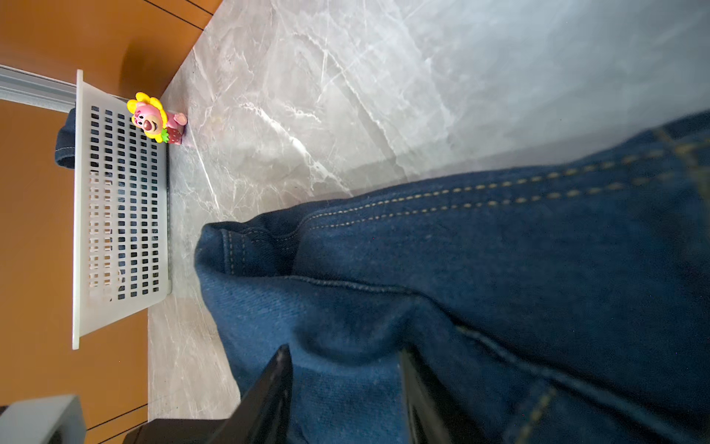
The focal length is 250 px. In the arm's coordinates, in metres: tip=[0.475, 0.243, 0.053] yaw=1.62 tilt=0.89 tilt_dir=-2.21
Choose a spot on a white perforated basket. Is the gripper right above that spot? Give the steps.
White perforated basket: pixel (115, 230)
Going straight down, the gripper lands at: (359, 348)
Offset right in the image ~ -0.393 m
Offset up in the image ~ 0.044 m
Image right, in the arm's axes = (cos(yaw), sin(yaw)) = (cos(1.62), sin(1.62)) = (-0.049, 0.999)
Image up, in the arm's axes = (-sin(yaw), cos(yaw)) = (-0.999, -0.049)
Move = offset right * image right + offset up * image up = -0.393 * (-0.049, 0.999) + 0.044 * (-0.999, -0.049) = (-0.025, -0.395) m
Target = tip + move = (0.475, 0.243) + (-0.025, -0.395) = (0.450, -0.152) m
Length of the move = sqrt((-0.025)**2 + (-0.395)**2) = 0.396 m
Lined up (within 0.02 m)? 0.396 >= 0.02, so no
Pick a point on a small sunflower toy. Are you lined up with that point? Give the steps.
Small sunflower toy: pixel (157, 119)
Going straight down, the gripper lands at: (359, 348)
Offset right in the image ~ -0.337 m
Offset up in the image ~ 0.182 m
Image right, in the arm's axes = (cos(yaw), sin(yaw)) = (cos(1.62), sin(1.62)) = (-0.049, 0.999)
Image up, in the arm's axes = (-sin(yaw), cos(yaw)) = (-0.999, -0.049)
Move = offset right * image right + offset up * image up = -0.337 * (-0.049, 0.999) + 0.182 * (-0.999, -0.049) = (-0.165, -0.346) m
Target = tip + move = (0.475, 0.243) + (-0.165, -0.346) = (0.310, -0.103) m
Length of the move = sqrt((-0.165)**2 + (-0.346)**2) = 0.383 m
Lined up (within 0.02 m)? 0.383 >= 0.02, so no
